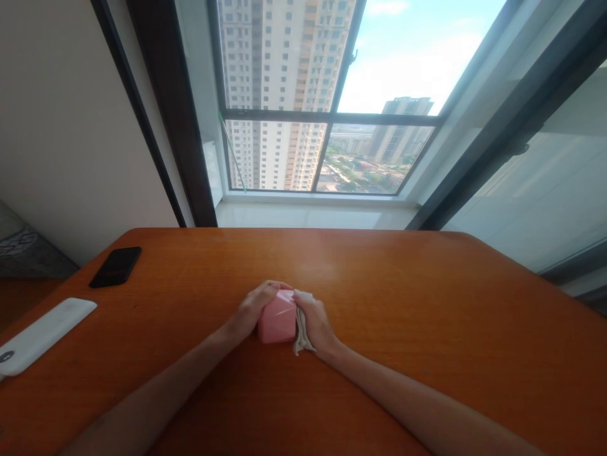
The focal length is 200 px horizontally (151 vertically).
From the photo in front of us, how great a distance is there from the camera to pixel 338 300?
0.462m

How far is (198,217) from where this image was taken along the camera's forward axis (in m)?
0.732

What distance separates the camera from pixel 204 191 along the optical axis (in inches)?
26.25

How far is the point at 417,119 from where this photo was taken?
6.593 feet

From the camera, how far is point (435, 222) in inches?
37.62

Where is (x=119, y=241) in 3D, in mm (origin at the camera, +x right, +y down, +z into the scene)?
(-613, 59, 556)

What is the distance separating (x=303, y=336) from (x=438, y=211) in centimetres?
86.9

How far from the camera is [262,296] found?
31.9 cm

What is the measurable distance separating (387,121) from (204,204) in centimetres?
217.7

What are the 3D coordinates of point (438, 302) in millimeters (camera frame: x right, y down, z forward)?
(290, 215, 496)

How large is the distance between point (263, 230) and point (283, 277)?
0.255 meters

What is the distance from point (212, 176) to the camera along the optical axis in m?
1.850

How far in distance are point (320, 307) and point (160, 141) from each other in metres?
0.643

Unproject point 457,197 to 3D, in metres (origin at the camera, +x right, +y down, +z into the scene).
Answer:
(0.567, -0.155, 0.851)

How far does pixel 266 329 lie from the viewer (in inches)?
11.91

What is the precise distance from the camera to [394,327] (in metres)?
0.430
